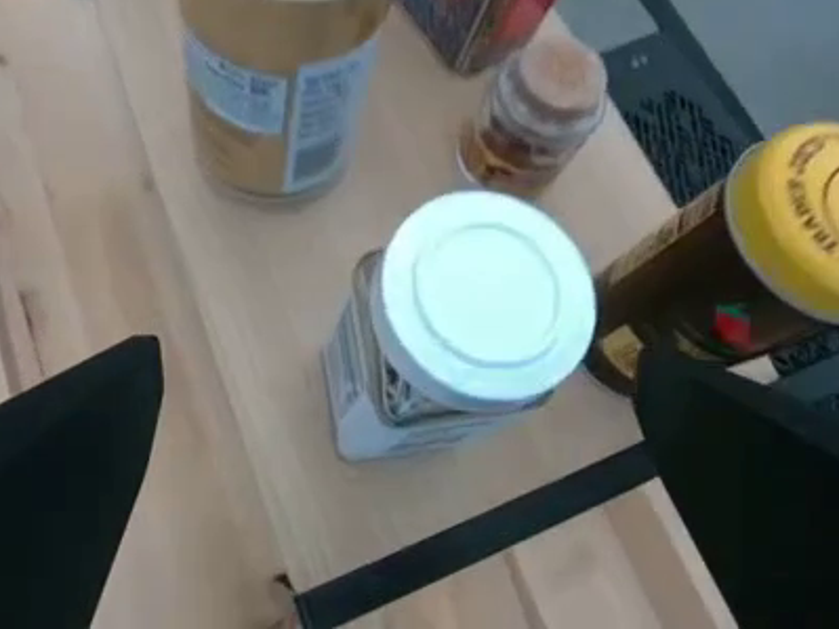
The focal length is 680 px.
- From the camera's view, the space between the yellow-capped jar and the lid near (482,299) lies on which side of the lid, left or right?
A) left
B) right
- B
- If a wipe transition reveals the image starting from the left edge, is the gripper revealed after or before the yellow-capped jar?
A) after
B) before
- B
